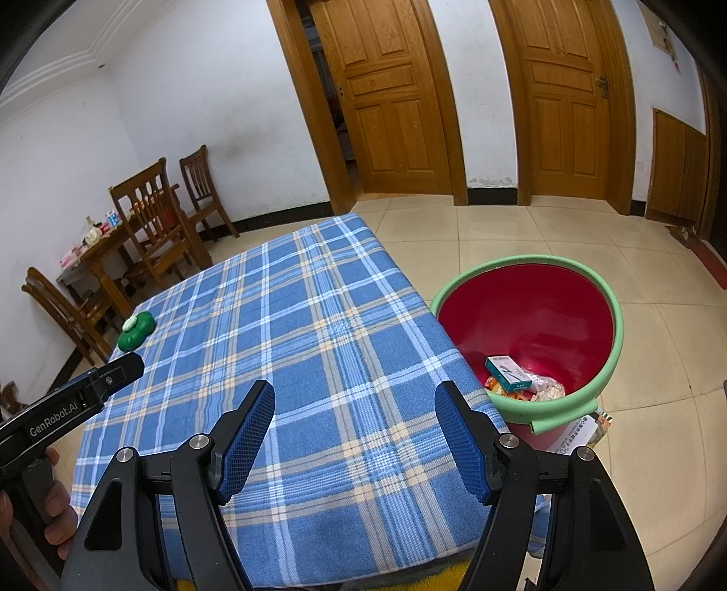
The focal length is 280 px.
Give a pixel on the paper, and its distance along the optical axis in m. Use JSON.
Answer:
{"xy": [577, 434], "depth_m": 0.343}

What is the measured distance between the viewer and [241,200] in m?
2.153

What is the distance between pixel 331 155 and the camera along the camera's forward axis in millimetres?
1785

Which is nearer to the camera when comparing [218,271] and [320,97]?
[218,271]

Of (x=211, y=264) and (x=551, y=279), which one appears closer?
(x=551, y=279)

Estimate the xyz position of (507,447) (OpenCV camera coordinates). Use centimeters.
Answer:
(4.5, 4.1, 6.9)

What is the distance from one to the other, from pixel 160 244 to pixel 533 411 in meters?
1.709

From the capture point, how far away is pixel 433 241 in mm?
1455

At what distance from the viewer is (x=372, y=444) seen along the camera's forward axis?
19.3cm

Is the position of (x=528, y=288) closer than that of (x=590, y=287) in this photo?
No

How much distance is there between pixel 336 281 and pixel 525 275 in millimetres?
276

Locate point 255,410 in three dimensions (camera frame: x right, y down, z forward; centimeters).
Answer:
(-3.7, 3.6, 9.3)

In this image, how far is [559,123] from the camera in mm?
1224

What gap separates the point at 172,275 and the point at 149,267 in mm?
958

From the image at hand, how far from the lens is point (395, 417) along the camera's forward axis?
0.205 m

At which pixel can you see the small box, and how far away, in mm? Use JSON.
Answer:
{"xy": [507, 367], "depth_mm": 438}

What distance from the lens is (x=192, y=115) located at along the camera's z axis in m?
1.619

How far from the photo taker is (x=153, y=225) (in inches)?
47.77

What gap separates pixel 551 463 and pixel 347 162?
259.3 cm
